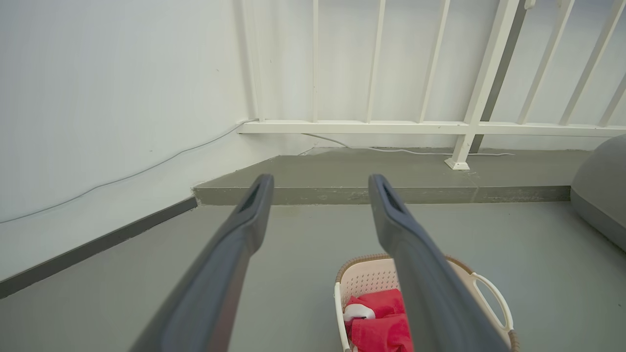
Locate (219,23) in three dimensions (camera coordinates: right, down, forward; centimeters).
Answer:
(-27.3, -42.7, 68.8)

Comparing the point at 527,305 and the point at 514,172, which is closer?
the point at 527,305

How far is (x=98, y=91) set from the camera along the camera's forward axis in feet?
1.817

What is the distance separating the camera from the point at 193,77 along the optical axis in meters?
0.699

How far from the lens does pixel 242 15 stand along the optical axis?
72.0cm

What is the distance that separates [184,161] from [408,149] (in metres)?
0.950

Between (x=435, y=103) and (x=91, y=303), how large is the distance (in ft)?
4.640

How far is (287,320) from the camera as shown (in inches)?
21.09

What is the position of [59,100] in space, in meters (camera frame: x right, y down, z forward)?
(-0.575, -0.156, 0.509)

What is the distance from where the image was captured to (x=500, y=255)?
681mm

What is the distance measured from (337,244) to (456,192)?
497 mm

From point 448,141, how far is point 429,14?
0.585 metres

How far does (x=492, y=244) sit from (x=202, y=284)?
0.904 metres

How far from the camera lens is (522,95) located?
1.040 metres

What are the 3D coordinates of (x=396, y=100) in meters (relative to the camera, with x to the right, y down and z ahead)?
(0.390, -0.316, 1.106)

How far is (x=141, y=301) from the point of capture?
56.8cm

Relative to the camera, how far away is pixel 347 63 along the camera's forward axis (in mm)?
1021

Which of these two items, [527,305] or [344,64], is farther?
[344,64]

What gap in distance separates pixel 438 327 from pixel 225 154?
2.972ft

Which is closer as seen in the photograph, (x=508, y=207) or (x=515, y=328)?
(x=515, y=328)

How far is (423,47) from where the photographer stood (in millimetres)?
990
